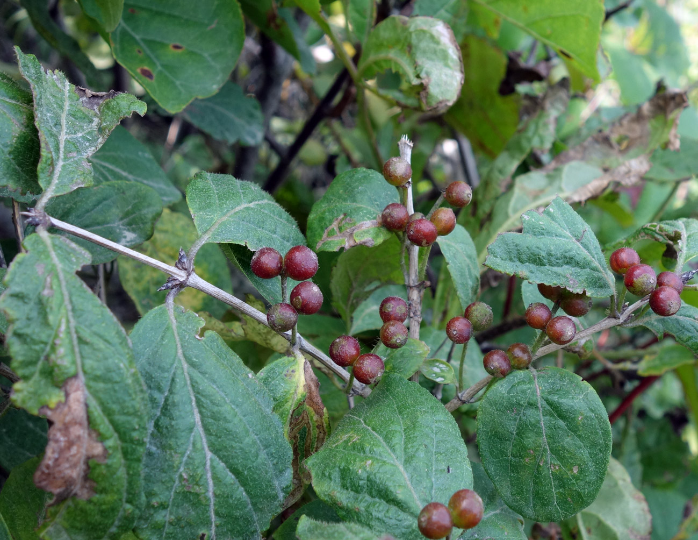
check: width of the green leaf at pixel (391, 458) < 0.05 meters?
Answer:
Yep
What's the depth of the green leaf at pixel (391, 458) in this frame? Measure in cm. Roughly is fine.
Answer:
13 centimeters
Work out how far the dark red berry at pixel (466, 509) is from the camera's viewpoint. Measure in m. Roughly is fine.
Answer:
0.12 meters
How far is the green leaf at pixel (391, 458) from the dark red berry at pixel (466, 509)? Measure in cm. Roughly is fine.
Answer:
2 centimeters
